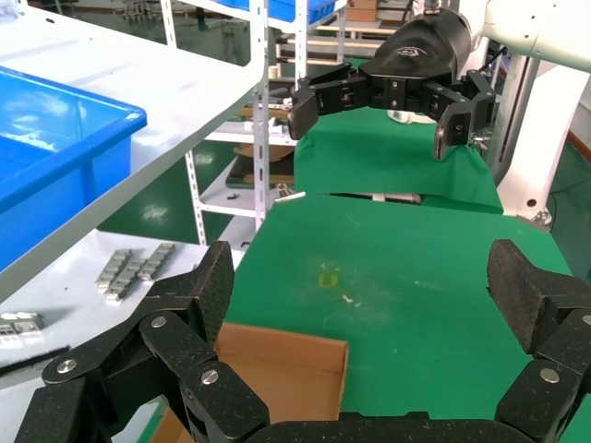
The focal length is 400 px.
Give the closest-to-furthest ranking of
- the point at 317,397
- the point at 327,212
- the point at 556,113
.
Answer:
1. the point at 317,397
2. the point at 327,212
3. the point at 556,113

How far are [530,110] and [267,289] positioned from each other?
159.5 cm

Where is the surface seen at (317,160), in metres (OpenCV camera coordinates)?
(0.081, -0.218, 1.436)

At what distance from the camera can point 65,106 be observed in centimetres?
40.1

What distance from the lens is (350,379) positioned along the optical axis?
52.0 cm

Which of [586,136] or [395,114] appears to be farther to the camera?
[586,136]

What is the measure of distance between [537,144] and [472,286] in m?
1.406

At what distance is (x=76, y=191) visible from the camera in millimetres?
335

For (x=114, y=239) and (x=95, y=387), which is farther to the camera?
(x=114, y=239)

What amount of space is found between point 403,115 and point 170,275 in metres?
0.979

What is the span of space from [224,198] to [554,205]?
2.295 metres

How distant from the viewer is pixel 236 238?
204.4 centimetres

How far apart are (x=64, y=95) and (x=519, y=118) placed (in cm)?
183.3

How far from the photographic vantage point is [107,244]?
97.9 centimetres

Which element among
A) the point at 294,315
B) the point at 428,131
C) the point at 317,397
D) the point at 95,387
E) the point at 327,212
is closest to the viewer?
the point at 95,387

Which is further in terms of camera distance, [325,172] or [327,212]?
[325,172]

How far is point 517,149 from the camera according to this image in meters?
1.790

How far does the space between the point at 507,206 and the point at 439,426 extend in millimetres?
2187

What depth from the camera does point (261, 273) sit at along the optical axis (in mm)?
702

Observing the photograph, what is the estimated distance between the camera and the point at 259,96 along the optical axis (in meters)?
0.743

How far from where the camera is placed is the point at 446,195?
1391 millimetres

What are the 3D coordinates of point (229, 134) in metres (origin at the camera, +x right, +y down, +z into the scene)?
(-0.252, -0.339, 1.594)

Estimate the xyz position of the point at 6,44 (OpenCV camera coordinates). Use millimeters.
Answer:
(-453, -280, 678)
